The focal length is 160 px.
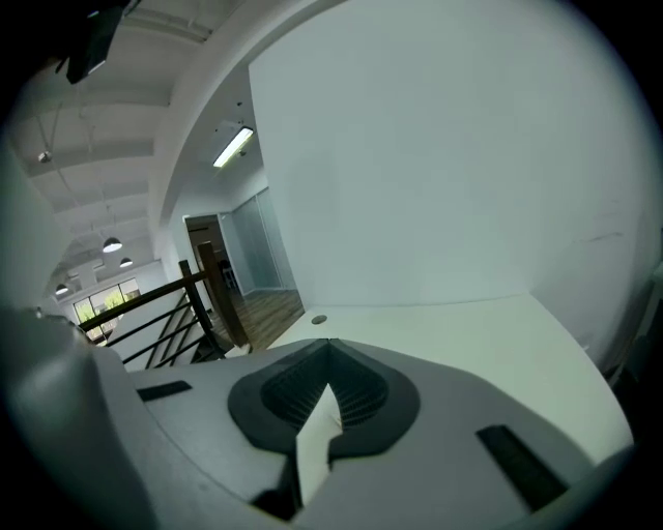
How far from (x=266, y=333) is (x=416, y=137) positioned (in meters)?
2.684

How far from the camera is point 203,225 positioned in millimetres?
4070

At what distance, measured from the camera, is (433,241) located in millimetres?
404

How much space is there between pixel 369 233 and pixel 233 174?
4.590 metres

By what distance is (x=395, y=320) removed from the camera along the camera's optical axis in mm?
434

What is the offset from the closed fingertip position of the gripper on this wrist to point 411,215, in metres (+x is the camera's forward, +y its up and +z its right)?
(0.306, 0.189, 0.240)

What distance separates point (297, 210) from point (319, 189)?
4.86 inches

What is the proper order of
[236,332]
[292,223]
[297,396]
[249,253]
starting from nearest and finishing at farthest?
[297,396], [292,223], [236,332], [249,253]

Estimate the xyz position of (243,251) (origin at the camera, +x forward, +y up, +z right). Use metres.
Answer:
(4.602, 0.371, -2.776)

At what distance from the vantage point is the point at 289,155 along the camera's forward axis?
20.87 inches

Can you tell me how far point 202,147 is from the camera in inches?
100.62

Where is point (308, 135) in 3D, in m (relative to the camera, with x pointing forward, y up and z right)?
(0.472, 0.464, -0.083)

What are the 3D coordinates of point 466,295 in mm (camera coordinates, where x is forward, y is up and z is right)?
(392, -103, 423)

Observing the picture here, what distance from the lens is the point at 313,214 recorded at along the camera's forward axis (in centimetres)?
56.1

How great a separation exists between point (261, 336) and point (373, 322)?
2.300 m

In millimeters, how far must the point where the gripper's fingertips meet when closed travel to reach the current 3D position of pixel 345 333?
377

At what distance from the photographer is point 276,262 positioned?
4112mm

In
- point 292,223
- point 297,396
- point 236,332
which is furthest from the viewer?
point 236,332

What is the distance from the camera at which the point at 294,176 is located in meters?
0.548

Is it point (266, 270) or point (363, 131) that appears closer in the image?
point (363, 131)

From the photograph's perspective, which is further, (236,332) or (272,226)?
(272,226)

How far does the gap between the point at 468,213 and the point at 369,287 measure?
1.271 ft

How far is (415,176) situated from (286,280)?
13.353 feet

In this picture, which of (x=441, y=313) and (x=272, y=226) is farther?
(x=272, y=226)

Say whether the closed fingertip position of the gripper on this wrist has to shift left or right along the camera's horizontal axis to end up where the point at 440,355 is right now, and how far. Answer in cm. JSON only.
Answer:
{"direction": "right", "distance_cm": 24.3}

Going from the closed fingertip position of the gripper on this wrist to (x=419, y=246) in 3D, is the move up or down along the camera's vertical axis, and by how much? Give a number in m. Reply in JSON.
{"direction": "up", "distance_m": 0.100}

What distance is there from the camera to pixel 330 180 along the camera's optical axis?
0.491m
